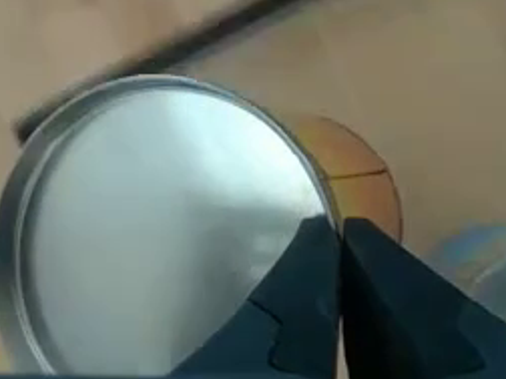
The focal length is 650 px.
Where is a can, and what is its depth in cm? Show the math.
Pixel: (167, 187)
Edge pixels: (6, 340), (258, 107)
Size in the image = sqrt((258 - 6)^2 + (340 - 107)^2) = 343 px
Actual size ≈ 6.7 cm
Depth = focal length * actual size / size in the image = 650 * 6.7 / 343 = 12.7 cm
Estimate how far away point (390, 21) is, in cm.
26.6
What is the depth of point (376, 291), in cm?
7.8
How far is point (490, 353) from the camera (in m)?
0.06
